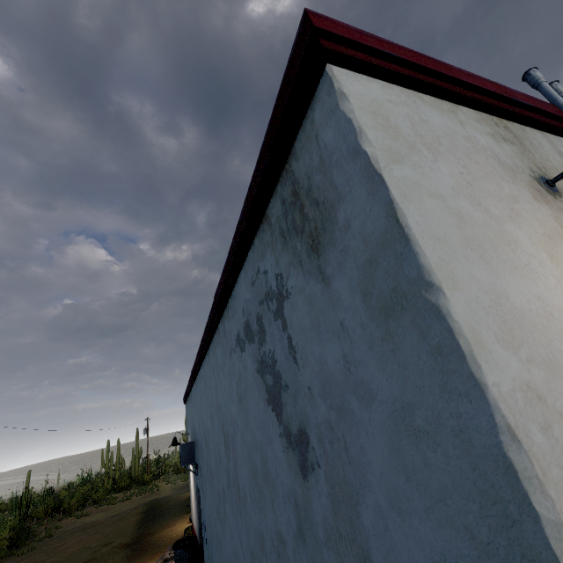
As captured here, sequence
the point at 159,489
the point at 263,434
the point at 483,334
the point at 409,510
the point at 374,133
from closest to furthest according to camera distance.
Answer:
1. the point at 483,334
2. the point at 409,510
3. the point at 374,133
4. the point at 263,434
5. the point at 159,489

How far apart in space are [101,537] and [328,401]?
66.0 ft

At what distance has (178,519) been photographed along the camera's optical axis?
14125 mm

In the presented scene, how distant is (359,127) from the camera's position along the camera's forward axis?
1.10 meters

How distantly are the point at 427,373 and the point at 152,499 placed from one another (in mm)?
30825

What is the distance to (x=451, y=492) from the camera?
775mm

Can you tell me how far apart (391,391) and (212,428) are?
4.82 meters

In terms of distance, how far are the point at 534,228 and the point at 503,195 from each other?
0.19 m

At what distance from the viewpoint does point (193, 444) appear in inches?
311

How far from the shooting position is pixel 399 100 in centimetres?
137

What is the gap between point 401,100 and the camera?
4.52ft

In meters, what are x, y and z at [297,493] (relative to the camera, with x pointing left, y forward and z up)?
(-0.10, 1.71, -1.28)

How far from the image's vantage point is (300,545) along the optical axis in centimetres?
169

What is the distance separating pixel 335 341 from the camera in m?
1.29

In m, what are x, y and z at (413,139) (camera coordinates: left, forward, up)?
(-0.57, 1.21, 0.61)

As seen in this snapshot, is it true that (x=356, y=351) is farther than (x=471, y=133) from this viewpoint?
No

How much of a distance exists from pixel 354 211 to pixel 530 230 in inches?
29.3

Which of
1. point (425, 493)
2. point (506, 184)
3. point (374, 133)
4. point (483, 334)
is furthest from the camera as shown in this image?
point (506, 184)

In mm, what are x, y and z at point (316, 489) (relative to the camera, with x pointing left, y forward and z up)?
(-184, 1492, -1103)

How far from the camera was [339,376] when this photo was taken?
4.16 ft

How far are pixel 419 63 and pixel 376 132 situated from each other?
2.40 feet

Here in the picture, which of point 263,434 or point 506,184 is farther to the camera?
point 263,434

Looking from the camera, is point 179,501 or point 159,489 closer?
point 179,501
